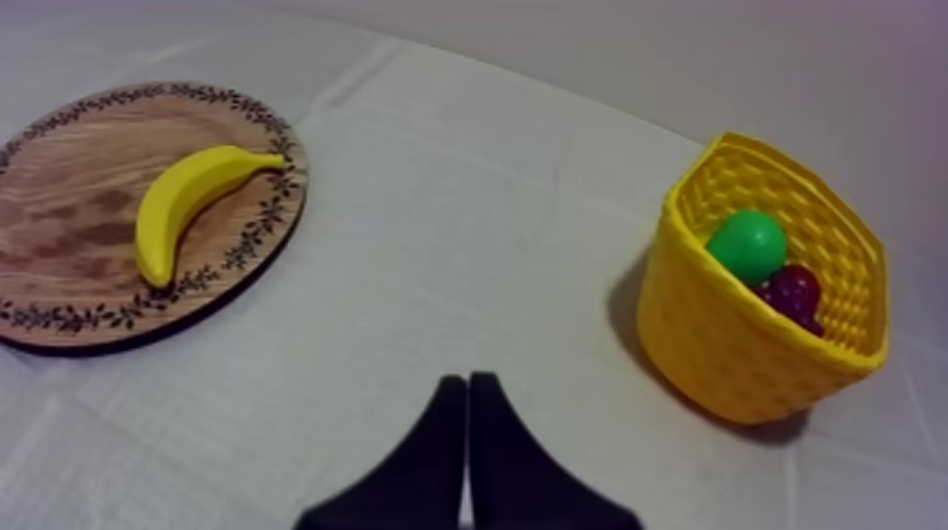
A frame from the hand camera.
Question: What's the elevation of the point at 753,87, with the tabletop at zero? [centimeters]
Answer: 9.1cm.

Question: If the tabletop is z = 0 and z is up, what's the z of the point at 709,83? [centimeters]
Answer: 7.2cm.

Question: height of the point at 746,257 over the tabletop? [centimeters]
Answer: 3.7cm.

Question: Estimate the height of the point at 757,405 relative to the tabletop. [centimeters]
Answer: 3.2cm.

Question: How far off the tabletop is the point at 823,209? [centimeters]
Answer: 8.5cm.

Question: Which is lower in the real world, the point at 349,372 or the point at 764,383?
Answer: The point at 349,372.

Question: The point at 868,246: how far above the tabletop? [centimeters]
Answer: 9.0cm.

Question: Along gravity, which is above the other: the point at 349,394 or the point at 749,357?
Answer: The point at 749,357.

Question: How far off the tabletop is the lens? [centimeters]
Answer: 26.7cm.

